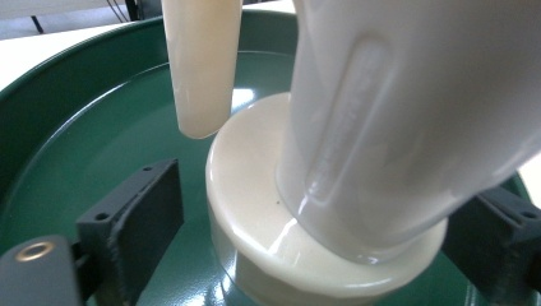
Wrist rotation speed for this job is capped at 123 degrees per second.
Compute the norm of the vector from the spot at 61,116 to the narrow cream spout at 200,63. Use mm.
About 175 mm
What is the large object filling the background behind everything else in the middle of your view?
It is a shiny, dark green round tray or shallow dish.
Tell me how far into the scene the spot at 214,38 sits, measured from the camera. Use mm.
About 87 mm
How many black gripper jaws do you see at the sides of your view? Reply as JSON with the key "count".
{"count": 2}
How far off is the spot at 12,105 from whoever took this picture, in mm?
About 169 mm
What's the distance from my viewpoint to the narrow cream spout at 200,63, in mm?
About 93 mm
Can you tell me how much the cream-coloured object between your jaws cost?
No, I can't tell its price from the photo.
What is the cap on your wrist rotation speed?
123 degrees per second
